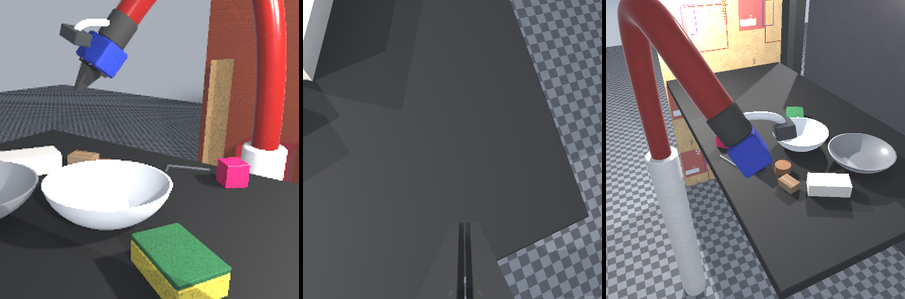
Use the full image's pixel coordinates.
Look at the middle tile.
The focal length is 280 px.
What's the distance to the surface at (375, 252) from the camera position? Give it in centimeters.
19.7 centimeters
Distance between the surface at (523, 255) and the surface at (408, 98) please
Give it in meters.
0.843 meters
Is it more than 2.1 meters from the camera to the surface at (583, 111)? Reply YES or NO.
NO
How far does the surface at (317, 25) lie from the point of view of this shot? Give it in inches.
7.5 inches
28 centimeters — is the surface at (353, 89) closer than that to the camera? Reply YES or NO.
YES
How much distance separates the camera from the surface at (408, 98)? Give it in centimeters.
21.7 centimeters
